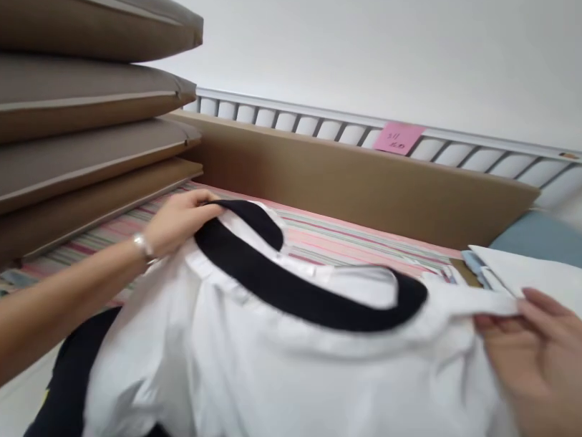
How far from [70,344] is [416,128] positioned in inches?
49.04

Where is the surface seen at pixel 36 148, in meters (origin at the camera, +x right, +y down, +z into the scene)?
(-0.559, -0.201, 0.390)

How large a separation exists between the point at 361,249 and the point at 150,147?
0.788m

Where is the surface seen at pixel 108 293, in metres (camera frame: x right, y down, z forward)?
(-0.172, 0.094, 0.198)

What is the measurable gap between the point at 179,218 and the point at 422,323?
0.255 meters

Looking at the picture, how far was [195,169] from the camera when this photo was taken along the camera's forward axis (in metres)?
0.844

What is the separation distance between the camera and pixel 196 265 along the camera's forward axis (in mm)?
233

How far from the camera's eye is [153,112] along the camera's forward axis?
0.555 m

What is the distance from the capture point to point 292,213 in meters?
0.930

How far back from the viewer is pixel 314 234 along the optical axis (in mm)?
775

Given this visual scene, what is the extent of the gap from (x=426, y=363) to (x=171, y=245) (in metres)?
0.277

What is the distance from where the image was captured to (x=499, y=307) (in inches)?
9.86

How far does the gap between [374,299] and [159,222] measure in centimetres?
23.4

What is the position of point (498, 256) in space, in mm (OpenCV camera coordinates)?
(451, 105, 597)

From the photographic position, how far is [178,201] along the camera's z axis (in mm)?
232

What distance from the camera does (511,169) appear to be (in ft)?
3.247

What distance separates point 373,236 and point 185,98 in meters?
0.892

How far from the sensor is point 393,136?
920mm
